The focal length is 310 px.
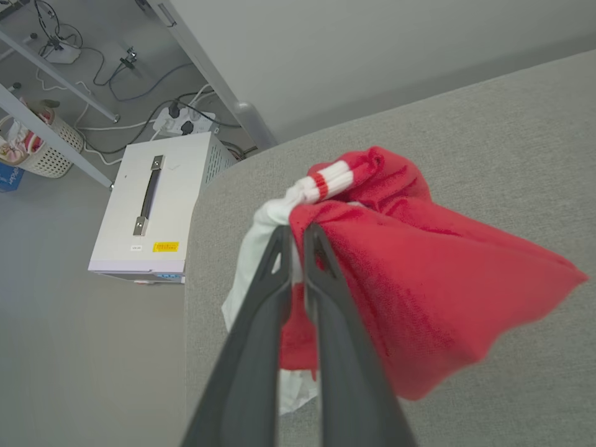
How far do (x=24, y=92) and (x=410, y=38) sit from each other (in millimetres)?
1825

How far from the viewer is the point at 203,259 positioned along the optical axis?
0.36m

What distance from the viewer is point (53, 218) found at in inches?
39.53

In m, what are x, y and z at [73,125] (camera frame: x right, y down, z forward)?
(-0.898, -0.395, 1.147)

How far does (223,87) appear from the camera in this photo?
54.0cm

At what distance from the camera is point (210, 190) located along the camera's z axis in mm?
405

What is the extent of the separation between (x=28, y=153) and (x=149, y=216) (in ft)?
2.13

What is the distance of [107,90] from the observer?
1.18 metres

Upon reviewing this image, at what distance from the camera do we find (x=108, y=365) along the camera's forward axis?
74.5 cm

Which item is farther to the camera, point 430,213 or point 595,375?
point 595,375

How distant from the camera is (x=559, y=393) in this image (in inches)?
8.33

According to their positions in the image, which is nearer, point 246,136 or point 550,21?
point 550,21

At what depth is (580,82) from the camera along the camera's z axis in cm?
29.3

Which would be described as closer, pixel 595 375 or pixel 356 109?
pixel 595 375

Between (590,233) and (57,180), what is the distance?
4.619 feet

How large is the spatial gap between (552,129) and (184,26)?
472mm

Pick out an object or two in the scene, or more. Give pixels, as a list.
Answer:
- bunched garment (423, 292)

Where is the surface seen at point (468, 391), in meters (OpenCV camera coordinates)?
(0.126, 0.124, 0.228)
